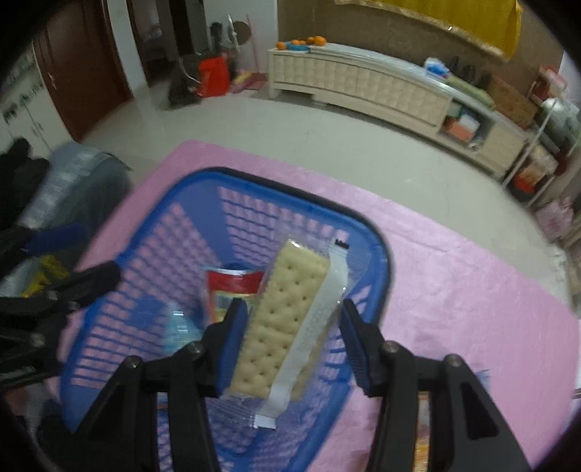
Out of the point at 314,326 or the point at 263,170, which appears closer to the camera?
the point at 314,326

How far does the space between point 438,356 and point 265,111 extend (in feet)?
4.726

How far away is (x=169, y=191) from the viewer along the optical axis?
0.159 m

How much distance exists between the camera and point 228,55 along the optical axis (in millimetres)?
1257

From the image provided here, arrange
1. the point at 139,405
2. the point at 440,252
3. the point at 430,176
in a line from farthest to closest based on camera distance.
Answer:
the point at 430,176, the point at 440,252, the point at 139,405

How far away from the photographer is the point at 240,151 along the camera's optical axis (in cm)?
37.3

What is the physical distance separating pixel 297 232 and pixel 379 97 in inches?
51.34

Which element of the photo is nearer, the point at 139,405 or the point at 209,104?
the point at 139,405

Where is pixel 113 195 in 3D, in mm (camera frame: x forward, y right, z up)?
(486, -498, 120)

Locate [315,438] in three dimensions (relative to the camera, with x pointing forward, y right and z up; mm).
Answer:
(77, 12, -98)

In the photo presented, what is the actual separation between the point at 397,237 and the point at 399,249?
0.75 inches

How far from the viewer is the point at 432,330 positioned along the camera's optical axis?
0.214m

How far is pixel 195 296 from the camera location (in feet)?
0.751

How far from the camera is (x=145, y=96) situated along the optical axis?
1.716m

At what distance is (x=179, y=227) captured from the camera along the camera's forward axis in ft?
0.588

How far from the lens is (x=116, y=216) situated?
0.306 meters

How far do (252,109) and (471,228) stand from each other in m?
1.411
